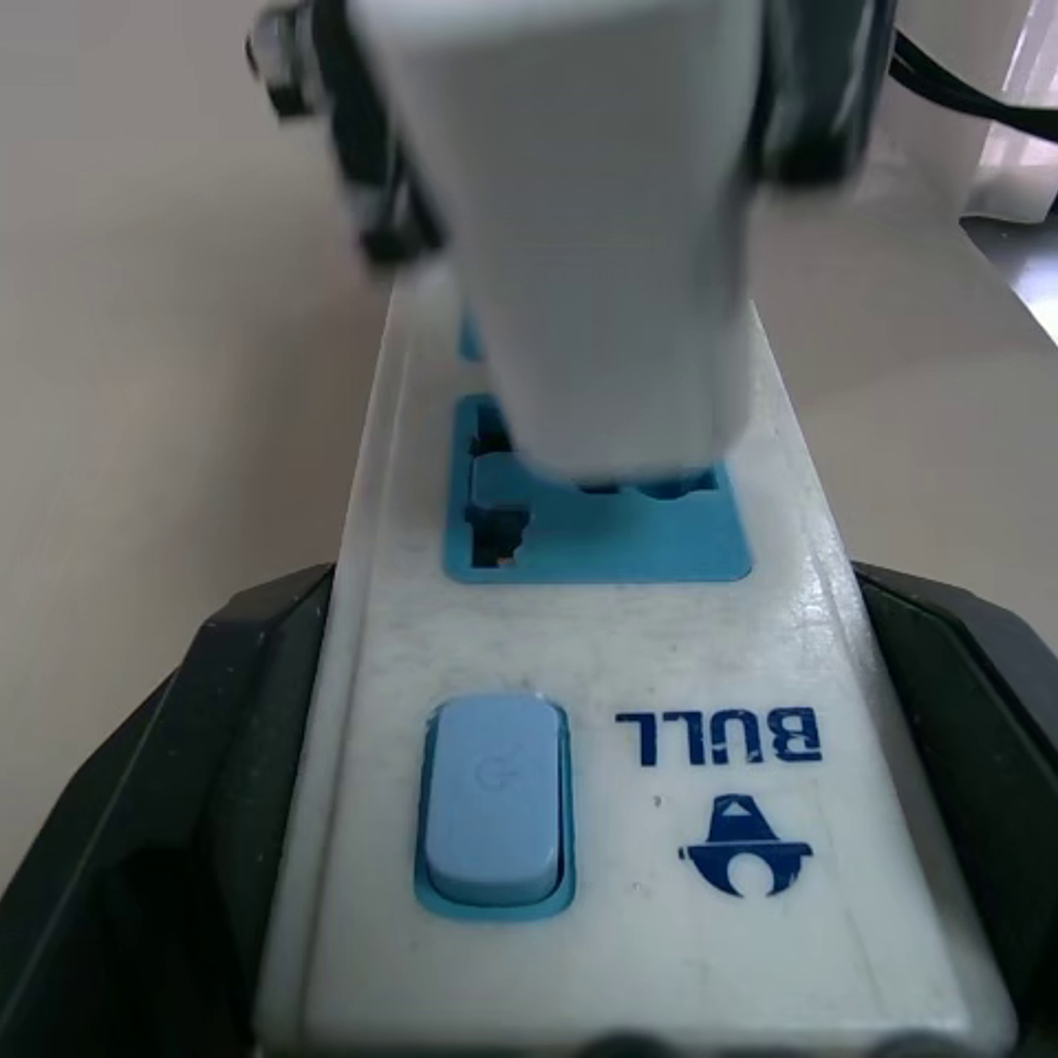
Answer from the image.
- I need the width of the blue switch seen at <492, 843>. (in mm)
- about 12 millimetres
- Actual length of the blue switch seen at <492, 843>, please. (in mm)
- about 18 millimetres
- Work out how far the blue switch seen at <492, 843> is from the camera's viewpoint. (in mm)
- about 69 millimetres
